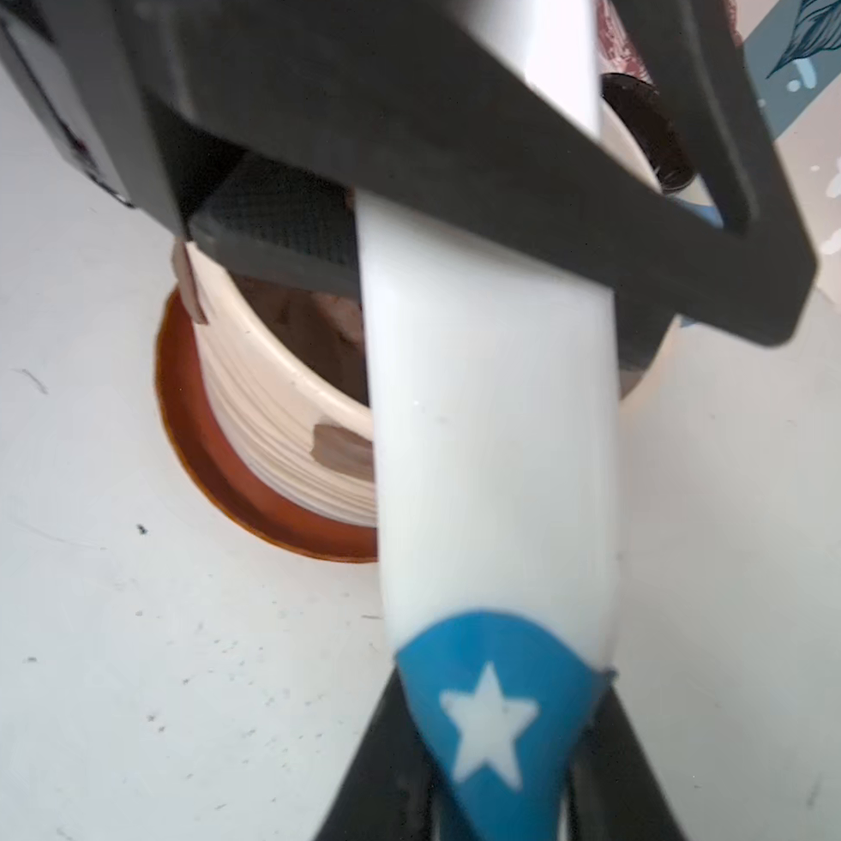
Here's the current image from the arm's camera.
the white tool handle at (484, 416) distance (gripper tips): 5.1 centimeters
